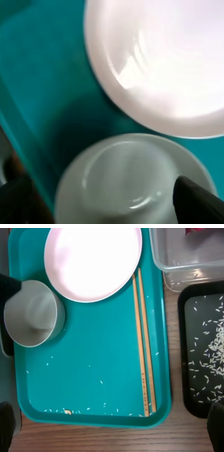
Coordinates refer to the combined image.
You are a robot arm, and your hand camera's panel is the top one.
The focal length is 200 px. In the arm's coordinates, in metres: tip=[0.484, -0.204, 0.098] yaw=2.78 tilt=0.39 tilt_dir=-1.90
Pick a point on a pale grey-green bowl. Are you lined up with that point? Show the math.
Pale grey-green bowl: pixel (131, 180)
Going straight down, the gripper lands at: (104, 142)
Offset right in the image ≈ 0.026 m
Offset up in the image ≈ -0.038 m
Image right, in the arm's axes = (cos(yaw), sin(yaw)) = (cos(2.78), sin(2.78)) = (-0.935, 0.354)
Image up, in the arm's axes = (-sin(yaw), cos(yaw)) = (-0.354, -0.935)
Move = offset right × image right + offset up × image up = 0.026 × (-0.935, 0.354) + (-0.038) × (-0.354, -0.935) = (-0.011, 0.045) m
Goal = tip + move = (0.484, -0.204) + (-0.011, 0.045) = (0.473, -0.159) m
Distance to move = √((-0.011)² + 0.045²) = 0.046 m
Lined up (within 0.02 m)? 0.046 ≥ 0.02, so no
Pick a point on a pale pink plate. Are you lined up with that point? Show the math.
Pale pink plate: pixel (185, 62)
Going straight down, the gripper lands at: (104, 142)
Offset right in the image ≈ 0.072 m
Offset up in the image ≈ 0.074 m
Image right, in the arm's axes = (cos(yaw), sin(yaw)) = (cos(2.78), sin(2.78)) = (-0.935, 0.354)
Image up, in the arm's axes = (-sin(yaw), cos(yaw)) = (-0.354, -0.935)
Move = offset right × image right + offset up × image up = 0.072 × (-0.935, 0.354) + 0.074 × (-0.354, -0.935) = (-0.094, -0.044) m
Goal = tip + move = (0.484, -0.204) + (-0.094, -0.044) = (0.390, -0.248) m
Distance to move = √((-0.094)² + (-0.044)²) = 0.104 m
Lined up (within 0.02 m)? 0.104 ≥ 0.02, so no
